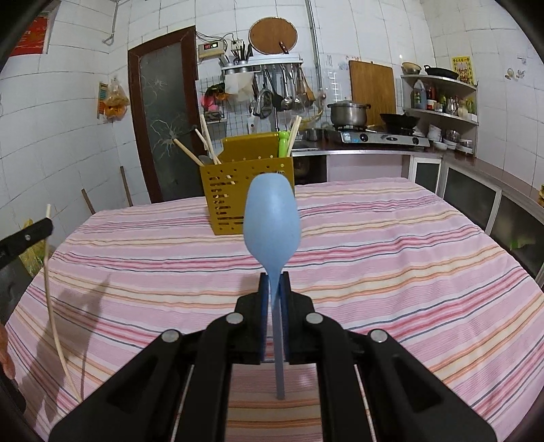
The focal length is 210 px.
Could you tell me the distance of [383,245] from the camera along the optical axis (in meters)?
0.286

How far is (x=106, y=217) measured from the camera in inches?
19.51

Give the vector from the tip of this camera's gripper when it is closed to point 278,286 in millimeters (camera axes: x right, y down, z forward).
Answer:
(2, -2, -17)

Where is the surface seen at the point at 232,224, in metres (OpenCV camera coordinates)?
(-0.072, 0.002, 0.366)

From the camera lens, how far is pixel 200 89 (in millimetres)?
1309

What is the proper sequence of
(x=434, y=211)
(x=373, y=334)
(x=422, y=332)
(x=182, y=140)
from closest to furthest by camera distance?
(x=373, y=334) < (x=422, y=332) < (x=434, y=211) < (x=182, y=140)

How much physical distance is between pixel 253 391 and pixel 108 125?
6.896 feet

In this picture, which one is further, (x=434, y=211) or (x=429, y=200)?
(x=429, y=200)

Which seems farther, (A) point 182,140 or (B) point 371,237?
(A) point 182,140

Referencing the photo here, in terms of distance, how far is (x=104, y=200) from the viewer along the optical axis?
1305 millimetres

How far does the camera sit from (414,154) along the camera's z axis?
3.478 feet

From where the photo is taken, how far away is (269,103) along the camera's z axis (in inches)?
51.19

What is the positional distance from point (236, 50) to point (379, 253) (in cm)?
164.9

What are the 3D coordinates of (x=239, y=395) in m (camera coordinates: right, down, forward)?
(-0.028, 0.146, 0.130)

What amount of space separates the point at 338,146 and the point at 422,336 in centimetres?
114.4

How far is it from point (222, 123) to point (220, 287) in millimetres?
1504

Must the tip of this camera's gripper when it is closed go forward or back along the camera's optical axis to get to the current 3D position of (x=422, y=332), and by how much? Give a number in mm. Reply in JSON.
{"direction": "forward", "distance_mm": 22}

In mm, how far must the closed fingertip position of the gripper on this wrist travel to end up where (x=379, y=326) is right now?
137

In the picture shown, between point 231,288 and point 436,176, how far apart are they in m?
1.566

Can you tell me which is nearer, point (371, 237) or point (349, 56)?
point (371, 237)

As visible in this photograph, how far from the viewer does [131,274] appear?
0.921 ft

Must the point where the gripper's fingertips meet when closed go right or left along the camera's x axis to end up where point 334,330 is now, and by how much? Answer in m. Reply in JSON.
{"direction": "right", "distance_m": 0.023}

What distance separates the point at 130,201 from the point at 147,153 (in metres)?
0.496

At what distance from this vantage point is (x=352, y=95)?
137.2 centimetres

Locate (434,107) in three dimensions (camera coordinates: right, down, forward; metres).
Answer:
(1.370, -0.979, 1.174)

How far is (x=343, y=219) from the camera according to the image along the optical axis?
0.371 metres

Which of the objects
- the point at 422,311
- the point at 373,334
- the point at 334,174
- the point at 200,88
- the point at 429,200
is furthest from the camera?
the point at 200,88
